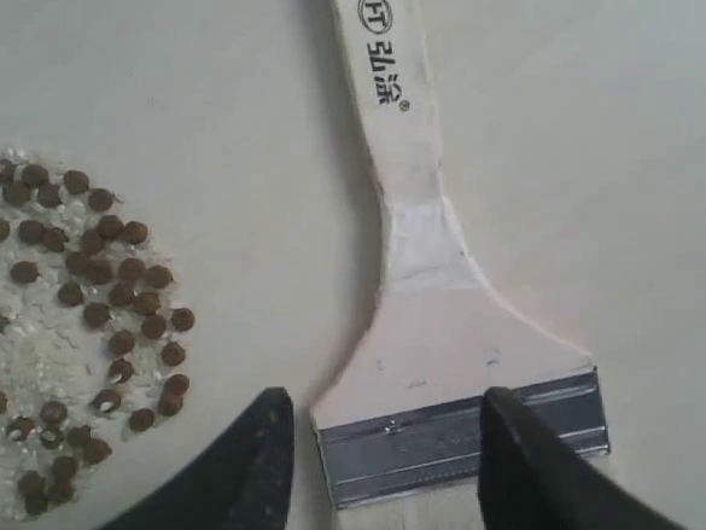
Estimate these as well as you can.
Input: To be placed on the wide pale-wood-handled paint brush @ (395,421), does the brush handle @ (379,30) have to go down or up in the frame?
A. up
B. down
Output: B
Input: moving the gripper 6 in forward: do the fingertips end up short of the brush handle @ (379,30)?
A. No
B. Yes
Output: A
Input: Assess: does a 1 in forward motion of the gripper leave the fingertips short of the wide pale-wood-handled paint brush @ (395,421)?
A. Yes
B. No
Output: A
